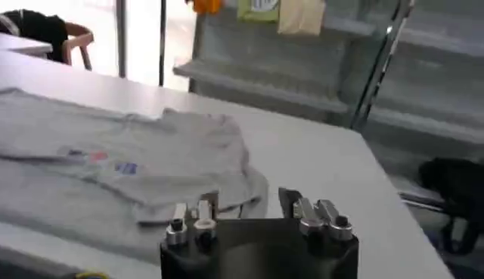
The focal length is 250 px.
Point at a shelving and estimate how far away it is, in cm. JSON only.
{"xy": [283, 87], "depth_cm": 131.4}
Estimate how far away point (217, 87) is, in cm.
162.9
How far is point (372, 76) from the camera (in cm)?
105.1
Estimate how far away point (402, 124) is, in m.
1.213
